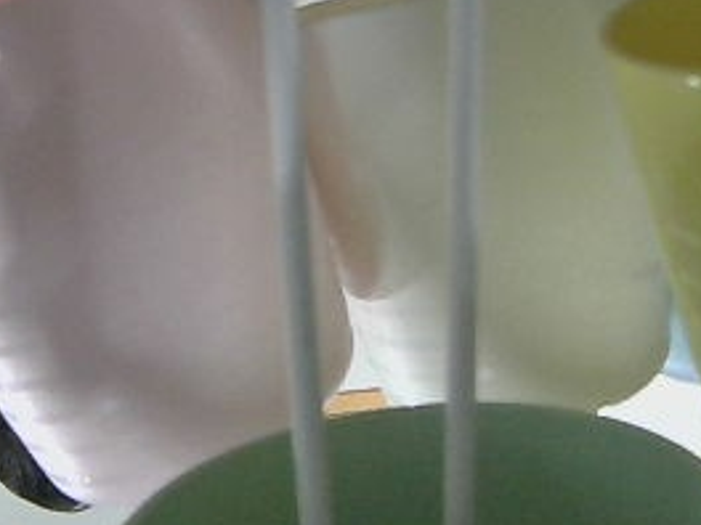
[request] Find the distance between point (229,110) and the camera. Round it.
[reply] 0.18 m
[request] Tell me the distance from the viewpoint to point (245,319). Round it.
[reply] 0.19 m
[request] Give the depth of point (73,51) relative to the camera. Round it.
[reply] 0.16 m
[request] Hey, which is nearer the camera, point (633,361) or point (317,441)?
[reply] point (317,441)
